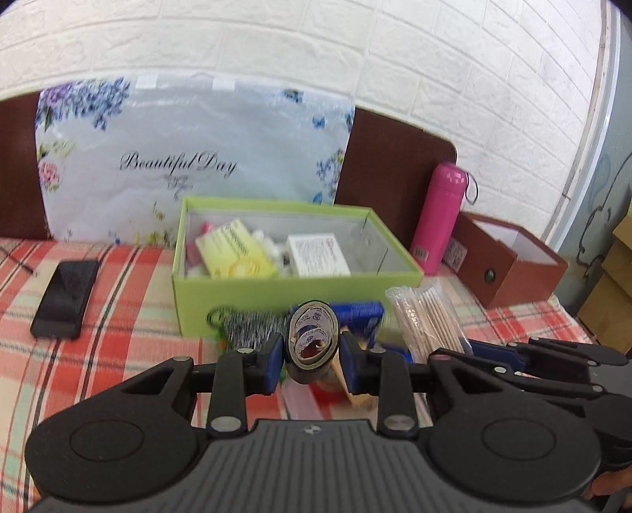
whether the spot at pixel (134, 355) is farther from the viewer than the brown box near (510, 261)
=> Nope
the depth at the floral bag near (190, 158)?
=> 0.360 m
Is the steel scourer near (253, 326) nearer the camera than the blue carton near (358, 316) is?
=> Yep
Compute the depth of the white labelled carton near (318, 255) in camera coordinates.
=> 0.373 m
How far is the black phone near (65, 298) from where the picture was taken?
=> 0.266 m
